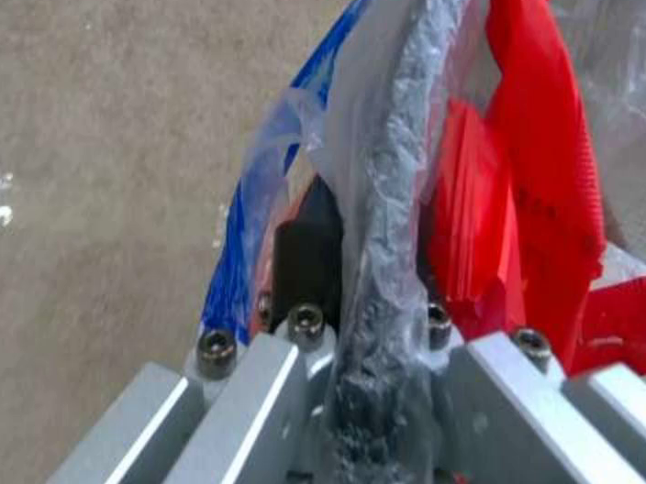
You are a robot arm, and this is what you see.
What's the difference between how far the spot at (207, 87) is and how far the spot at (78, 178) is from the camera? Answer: 97 mm farther.
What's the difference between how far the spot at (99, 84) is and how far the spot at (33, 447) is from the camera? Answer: 123 mm farther.
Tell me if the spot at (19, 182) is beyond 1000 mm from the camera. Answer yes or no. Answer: no
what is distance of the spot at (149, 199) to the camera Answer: Somewhere near 489 mm.
